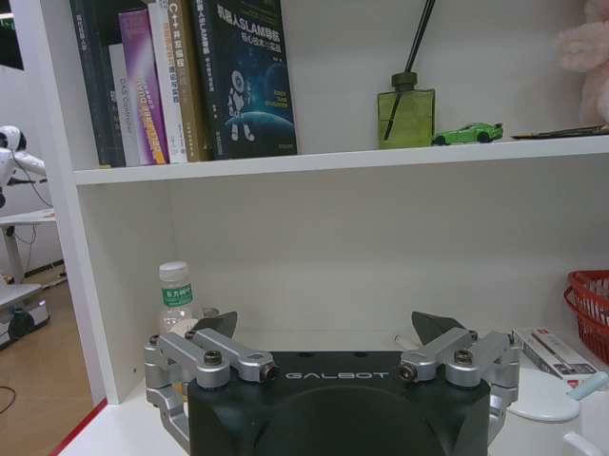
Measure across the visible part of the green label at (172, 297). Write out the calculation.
True size ≈ 4.0 cm
Endpoints: (162, 299), (191, 294)
Size in pixels = √((191 - 162)² + (299 - 294)²) = 29 px
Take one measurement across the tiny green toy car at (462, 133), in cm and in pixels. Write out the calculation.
True size ≈ 7.5 cm
Endpoints: (436, 135), (503, 131)
Size in pixels = √((503 - 436)² + (135 - 131)²) = 67 px
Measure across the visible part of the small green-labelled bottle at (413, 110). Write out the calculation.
True size ≈ 9.0 cm
Endpoints: (378, 110), (434, 110)
Size in pixels = 434 - 378 = 56 px
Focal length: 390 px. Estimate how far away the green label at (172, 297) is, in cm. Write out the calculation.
Distance from the camera = focal length × true size / size in pixels = 390 × 4.0 / 29 = 53.8 cm
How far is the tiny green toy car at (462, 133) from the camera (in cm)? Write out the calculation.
Distance from the camera = focal length × true size / size in pixels = 390 × 7.5 / 67 = 43.7 cm
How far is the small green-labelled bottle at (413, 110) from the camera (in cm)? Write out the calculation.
Distance from the camera = focal length × true size / size in pixels = 390 × 9.0 / 56 = 62.7 cm
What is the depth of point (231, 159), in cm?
51.1
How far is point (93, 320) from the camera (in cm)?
52.6
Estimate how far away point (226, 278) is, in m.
0.76
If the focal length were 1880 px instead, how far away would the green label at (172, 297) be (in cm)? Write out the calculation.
Distance from the camera = focal length × true size / size in pixels = 1880 × 4.0 / 29 = 259.3 cm
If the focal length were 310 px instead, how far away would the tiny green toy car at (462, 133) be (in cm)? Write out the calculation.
Distance from the camera = focal length × true size / size in pixels = 310 × 7.5 / 67 = 34.7 cm
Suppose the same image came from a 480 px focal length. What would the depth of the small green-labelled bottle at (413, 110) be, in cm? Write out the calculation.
Distance from the camera = focal length × true size / size in pixels = 480 × 9.0 / 56 = 77.1 cm
